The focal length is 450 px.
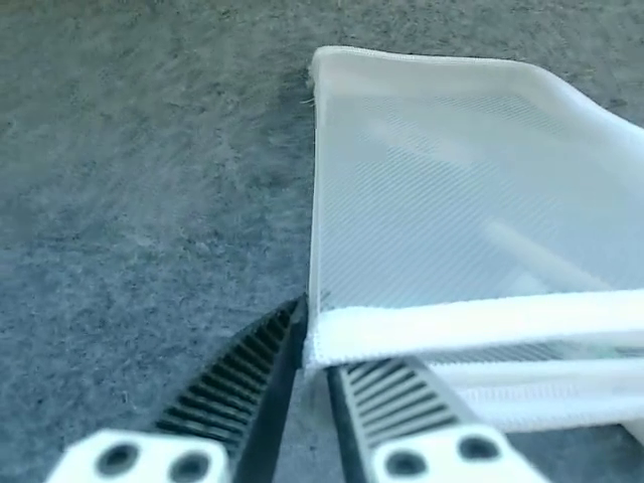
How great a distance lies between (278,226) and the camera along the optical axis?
0.767 feet

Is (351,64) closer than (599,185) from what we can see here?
No

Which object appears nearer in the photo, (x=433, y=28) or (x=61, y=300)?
(x=61, y=300)

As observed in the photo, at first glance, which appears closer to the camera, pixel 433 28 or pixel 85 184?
pixel 85 184

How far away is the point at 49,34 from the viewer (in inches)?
12.12

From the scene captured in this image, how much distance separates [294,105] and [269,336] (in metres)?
0.19

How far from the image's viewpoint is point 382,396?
9.0 centimetres

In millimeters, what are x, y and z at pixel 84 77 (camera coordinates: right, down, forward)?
(-150, -103, 288)

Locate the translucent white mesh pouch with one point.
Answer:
(453,192)

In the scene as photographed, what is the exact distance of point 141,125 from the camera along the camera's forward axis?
268 mm

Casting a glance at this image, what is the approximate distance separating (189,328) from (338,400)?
13.3cm

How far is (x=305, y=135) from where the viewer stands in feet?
0.85

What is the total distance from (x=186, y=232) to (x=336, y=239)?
0.08 meters

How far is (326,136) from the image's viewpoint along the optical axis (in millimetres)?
239

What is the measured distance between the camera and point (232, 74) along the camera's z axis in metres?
0.28

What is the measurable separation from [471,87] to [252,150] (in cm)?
12.7

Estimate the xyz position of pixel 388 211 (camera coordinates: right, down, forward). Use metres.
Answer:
(0.031, -0.014, 0.212)

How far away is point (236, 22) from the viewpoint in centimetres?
30.4
